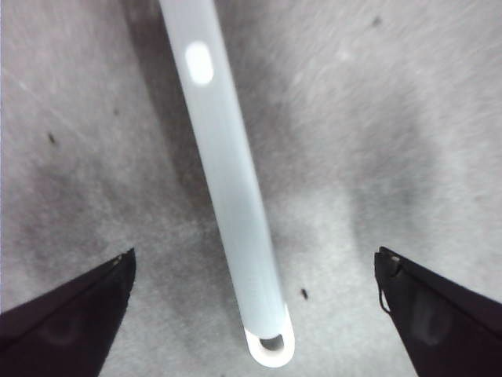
In this image, the depth of the cup brush located at (227, 180) is roughly 139 mm.
Pointing the fingers straight at the cup brush located at (227, 180) calls for a shift of 13 mm to the left and 25 mm up.
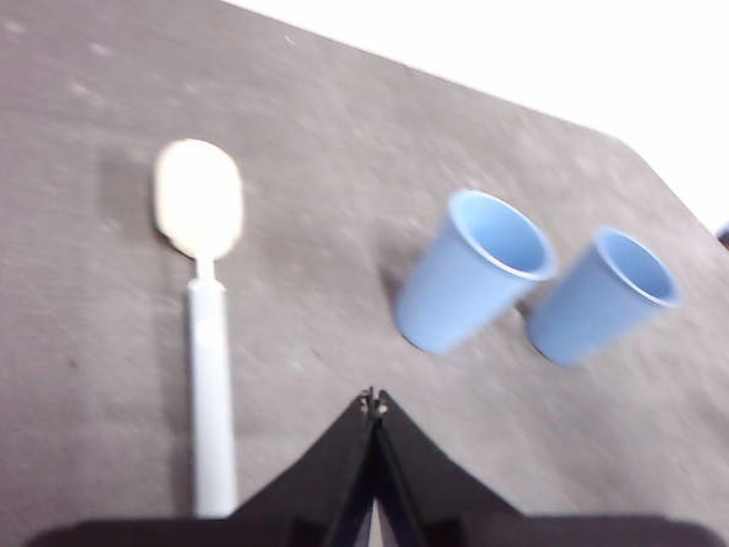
In this image, the depth of the cup brush located at (206, 335) is roughly 325 mm.
